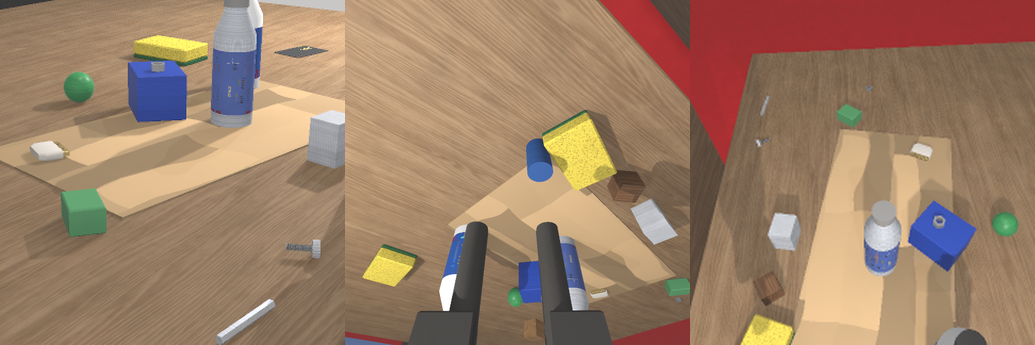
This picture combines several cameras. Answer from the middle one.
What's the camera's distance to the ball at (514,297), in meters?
Roughly 0.502 meters

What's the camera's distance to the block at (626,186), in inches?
Roughly 11.1 inches

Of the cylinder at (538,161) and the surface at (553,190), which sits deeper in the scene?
The surface at (553,190)

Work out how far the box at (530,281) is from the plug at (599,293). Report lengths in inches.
Roughly 8.7 inches

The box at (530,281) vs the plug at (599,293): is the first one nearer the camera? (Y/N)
Y

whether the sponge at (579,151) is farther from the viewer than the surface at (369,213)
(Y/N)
N

